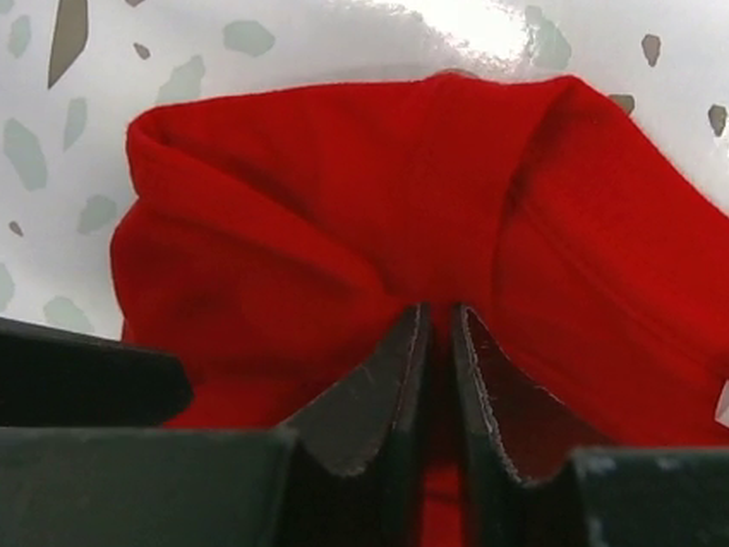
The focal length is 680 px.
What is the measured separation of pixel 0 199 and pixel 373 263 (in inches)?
4.63

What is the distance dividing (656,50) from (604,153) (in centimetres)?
2.3

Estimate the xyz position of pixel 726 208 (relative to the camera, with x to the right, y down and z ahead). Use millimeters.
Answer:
(74, -13, 130)

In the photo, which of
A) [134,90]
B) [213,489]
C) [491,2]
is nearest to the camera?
[213,489]

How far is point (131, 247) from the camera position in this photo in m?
0.162

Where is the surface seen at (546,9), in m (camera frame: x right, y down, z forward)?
(0.038, -0.055, 0.136)

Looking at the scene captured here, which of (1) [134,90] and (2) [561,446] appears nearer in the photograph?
(2) [561,446]

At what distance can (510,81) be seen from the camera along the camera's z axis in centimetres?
14.1

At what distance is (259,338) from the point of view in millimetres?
157

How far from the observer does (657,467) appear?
0.037 metres

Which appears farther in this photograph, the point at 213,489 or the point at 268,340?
the point at 268,340

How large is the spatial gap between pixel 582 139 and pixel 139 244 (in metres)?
0.101

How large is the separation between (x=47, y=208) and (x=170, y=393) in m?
0.079

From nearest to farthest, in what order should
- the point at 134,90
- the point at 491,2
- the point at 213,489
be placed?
the point at 213,489
the point at 491,2
the point at 134,90

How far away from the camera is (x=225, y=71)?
0.548ft

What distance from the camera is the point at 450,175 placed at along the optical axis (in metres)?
0.141

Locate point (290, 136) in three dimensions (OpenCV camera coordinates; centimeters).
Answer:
(-1.7, -3.1, 15.5)

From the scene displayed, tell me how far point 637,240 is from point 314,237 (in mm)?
69

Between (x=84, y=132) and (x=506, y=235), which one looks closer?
(x=506, y=235)

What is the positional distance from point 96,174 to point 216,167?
0.045 meters

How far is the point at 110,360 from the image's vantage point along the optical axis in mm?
140

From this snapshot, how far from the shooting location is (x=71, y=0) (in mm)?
180

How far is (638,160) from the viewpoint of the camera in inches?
5.13
